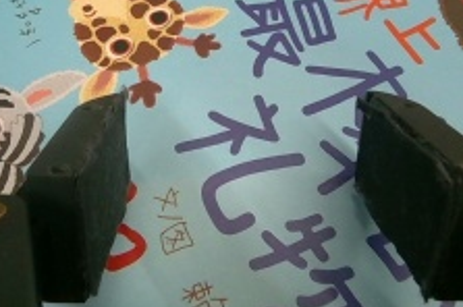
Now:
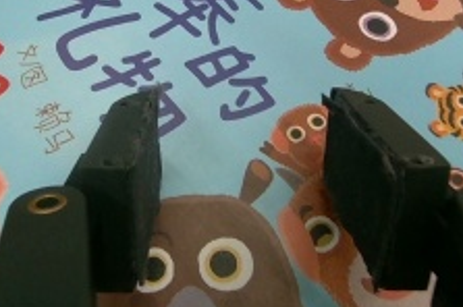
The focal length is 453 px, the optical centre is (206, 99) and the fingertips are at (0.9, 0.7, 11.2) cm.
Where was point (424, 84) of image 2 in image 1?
out of view
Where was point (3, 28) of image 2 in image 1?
[134, 158]
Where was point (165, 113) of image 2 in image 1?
out of view
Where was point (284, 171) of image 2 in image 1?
out of view
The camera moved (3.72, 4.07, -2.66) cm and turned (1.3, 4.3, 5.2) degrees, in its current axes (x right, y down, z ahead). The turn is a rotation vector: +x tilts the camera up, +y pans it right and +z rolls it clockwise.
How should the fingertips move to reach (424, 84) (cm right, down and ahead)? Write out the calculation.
Same point in image 1: out of view, so can't triangulate
Estimated depth ~ 12.4 cm
Right of the camera = (x - centre x) * depth / focal length = (424 - 206) * 12.4 / 453 = 6.0 cm
Down from the camera = (y - centre y) * depth / focal length = (84 - 99) * 12.4 / 453 = -0.4 cm
From the fingertips = (right, down, depth) - fingertips = (6.0, -0.4, 12.4) - (0.9, 0.7, 11.2) = (5.1, -1.1, 1.2) cm
If I closed now, would that point be between the fingertips? no
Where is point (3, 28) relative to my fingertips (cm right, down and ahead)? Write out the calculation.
Same point in image 1: (134, 158)
Lens distortion: small
Corrected for the turn = (134, 158) rotated by (-1.3, -4.3, -5.2) degrees = (105, 177)
Disparity in y = 177 - 28 = 149 px
Pixels from centre = 177 - 99 = 78 px
Depth = (focal length * move down - pixels from centre * move ahead) / disparity = (453 * 4.07 - 78 * (-2.66)) / 149 = (1843.71 - (-207.48)) / 149 = 2051.19 / 149 = 13.8 cm
Right of the camera = (x - centre x) * depth / focal length = (3 - 206) * 13.8 / 453 = -6.2 cm
Down from the camera = (y - centre y) * depth / focal length = (28 - 99) * 13.8 / 453 = -2.2 cm
From the fingertips = (right, down, depth) - fingertips = (-6.2, -2.2, 13.8) - (0.9, 0.7, 11.2) = (-7.1, -2.9, 2.6) cm
If I closed now, would that point be between the fingertips? no
